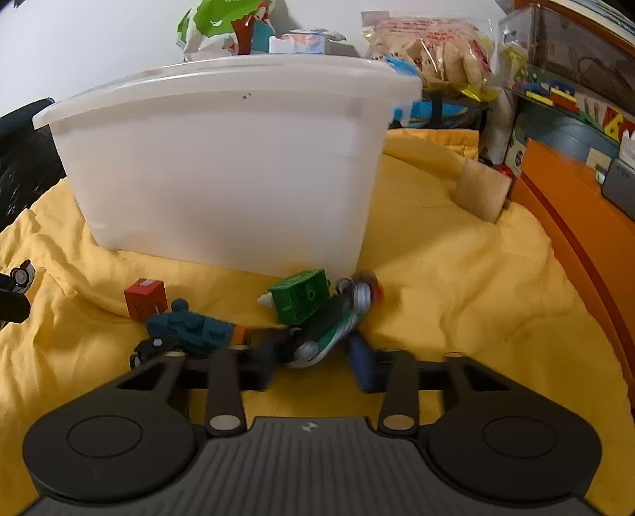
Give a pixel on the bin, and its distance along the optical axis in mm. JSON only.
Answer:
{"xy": [222, 167], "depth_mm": 147}

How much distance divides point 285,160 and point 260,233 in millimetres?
53

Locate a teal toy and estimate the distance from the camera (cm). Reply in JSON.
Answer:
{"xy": [190, 327], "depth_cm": 14.8}

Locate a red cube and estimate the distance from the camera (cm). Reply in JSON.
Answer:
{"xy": [145, 298], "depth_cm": 15.7}

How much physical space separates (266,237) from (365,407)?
11.3 centimetres

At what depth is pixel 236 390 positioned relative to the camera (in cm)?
6.9

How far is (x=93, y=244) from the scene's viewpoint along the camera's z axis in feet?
0.717

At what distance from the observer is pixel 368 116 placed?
0.390 feet

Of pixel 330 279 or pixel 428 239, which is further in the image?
pixel 428 239

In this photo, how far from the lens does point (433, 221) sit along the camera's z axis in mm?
271

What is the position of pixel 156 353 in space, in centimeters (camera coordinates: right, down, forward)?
(-8.3, 4.6, 13.4)

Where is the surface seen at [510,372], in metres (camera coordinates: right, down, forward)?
(0.114, 0.062, 0.137)

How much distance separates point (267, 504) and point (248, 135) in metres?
0.142

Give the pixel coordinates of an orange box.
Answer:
(587, 222)

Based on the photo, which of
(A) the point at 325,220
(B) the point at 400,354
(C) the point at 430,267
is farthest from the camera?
(C) the point at 430,267

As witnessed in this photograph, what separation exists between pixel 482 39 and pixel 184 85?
2.095 ft

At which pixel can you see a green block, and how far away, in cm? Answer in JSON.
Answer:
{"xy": [301, 299], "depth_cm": 15.0}

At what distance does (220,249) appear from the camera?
0.194 meters

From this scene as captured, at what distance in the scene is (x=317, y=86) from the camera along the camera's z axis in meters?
0.102

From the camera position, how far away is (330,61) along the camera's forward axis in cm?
23.1

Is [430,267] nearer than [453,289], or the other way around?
[453,289]

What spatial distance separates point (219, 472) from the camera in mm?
40

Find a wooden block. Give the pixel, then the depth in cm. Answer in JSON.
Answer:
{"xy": [482, 193], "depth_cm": 28.5}
